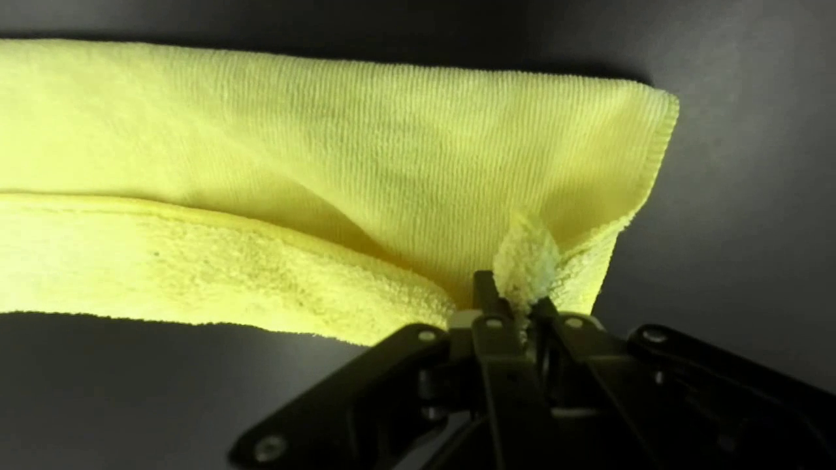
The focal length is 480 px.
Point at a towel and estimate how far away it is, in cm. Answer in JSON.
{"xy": [279, 193], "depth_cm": 19.2}
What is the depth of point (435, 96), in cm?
16.6
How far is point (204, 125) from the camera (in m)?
0.177
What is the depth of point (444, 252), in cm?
19.2
